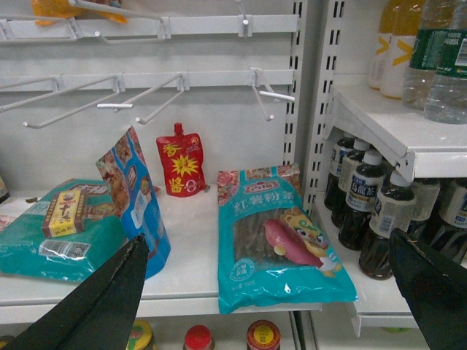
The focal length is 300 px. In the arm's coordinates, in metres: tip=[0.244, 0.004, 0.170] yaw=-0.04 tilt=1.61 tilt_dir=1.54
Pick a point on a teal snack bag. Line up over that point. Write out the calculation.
Teal snack bag: at (281, 236)
Spot straight below the gripper: below the picture
Offset right in the picture ~ 0.060 m
Offset up in the picture ~ 0.323 m
Picture right, in the arm's axes = (cos(yaw), sin(yaw)) = (cos(-0.04), sin(-0.04)) = (0.999, -0.040)
Picture up, in the arm's axes = (-sin(yaw), cos(yaw)) = (0.040, 0.999)
Move = offset right * picture right + offset up * picture up = 0.060 * (0.999, -0.040) + 0.323 * (0.040, 0.999) = (0.073, 0.320) m
Target = tip + move = (0.244, 0.004) + (0.073, 0.320) = (0.317, 0.324) m
Distance to move = sqrt(0.073**2 + 0.320**2) = 0.328 m
Lined up before moving (within 0.02 m)? 0.328 >= 0.02, so no
